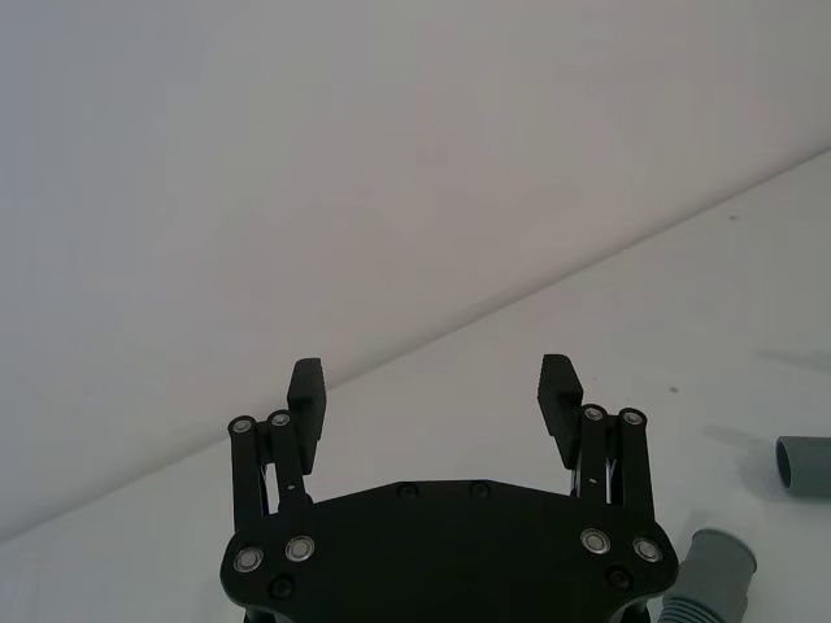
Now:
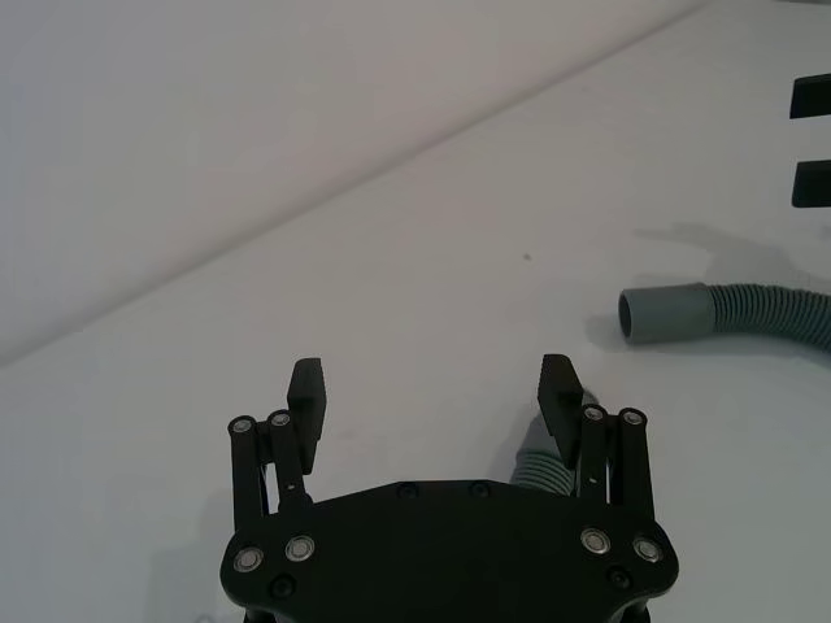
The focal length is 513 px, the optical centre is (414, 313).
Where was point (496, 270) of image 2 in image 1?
[639, 398]
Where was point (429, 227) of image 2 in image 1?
[570, 350]
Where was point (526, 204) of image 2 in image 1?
[669, 330]
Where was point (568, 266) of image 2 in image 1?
[715, 398]
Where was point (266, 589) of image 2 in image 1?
on the gripper
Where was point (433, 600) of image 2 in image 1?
on the gripper
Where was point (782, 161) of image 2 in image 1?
out of view
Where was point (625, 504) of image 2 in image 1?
on the gripper
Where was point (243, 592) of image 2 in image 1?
on the gripper
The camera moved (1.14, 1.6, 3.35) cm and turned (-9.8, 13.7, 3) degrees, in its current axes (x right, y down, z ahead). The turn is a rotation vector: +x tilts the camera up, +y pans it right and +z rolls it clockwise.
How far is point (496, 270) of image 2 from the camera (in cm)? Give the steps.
In image 1: (639, 398)
Lens distortion: small
With the camera's turn undone = (639, 398) rotated by (9.8, -13.7, -3) degrees = (504, 298)
Shift in y = 298 - 270 = 28 px
Pixels from centre = 298 - 313 = -15 px
Depth = (focal length · move down - pixels from centre · move ahead) / shift = (513 · 1.6 - (-15) · 3.35) / 28 = (820.8 - (-50.25)) / 28 = 871.05 / 28 = 31.1 cm
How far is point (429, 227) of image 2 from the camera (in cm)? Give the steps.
In image 1: (570, 350)
Lens distortion: small
With the camera's turn undone = (570, 350) rotated by (9.8, -13.7, -3) degrees = (442, 257)
Shift in y = 257 - 227 = 30 px
Pixels from centre = 257 - 313 = -56 px
Depth = (focal length · move down - pixels from centre · move ahead) / shift = (513 · 1.6 - (-56) · 3.35) / 30 = (820.8 - (-187.6)) / 30 = 1008.4 / 30 = 33.6 cm
